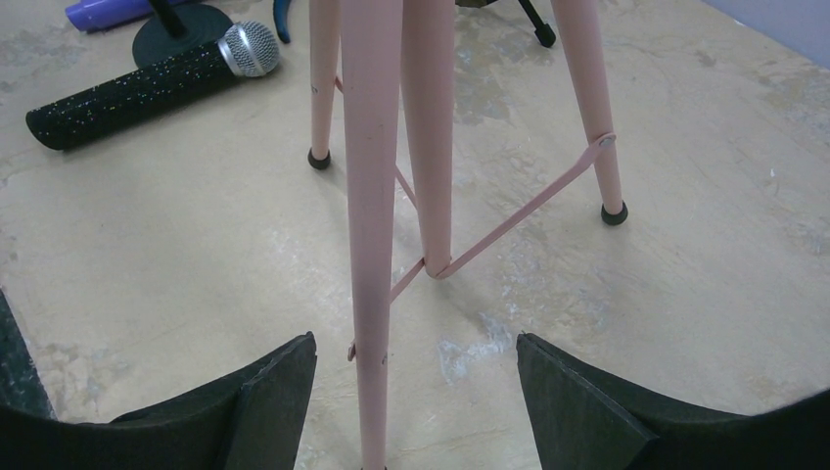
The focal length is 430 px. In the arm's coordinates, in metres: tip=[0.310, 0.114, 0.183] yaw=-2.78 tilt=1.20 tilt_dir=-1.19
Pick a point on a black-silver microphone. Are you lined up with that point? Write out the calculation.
Black-silver microphone: at (111, 107)
Spot straight below the gripper: (431, 399)
Gap right in the image ≈ -0.290 m
Gap up in the image ≈ 0.255 m
Image right, in the arm's axes = (cos(yaw), sin(yaw)) = (cos(-2.78), sin(-2.78)) = (-0.935, -0.354)
Image up, in the arm's axes = (-sin(yaw), cos(yaw)) = (0.354, -0.935)
Move = gap right * image right + gap up * image up = -0.290 * (-0.935, -0.354) + 0.255 * (0.354, -0.935) = (0.361, -0.136) m
Goal = tip + move = (0.310, 0.114) + (0.361, -0.136) = (0.671, -0.022) m
Distance to move = sqrt(0.361^2 + (-0.136)^2) = 0.386 m
Lined up (within 0.02 m)? 0.386 >= 0.02, so no
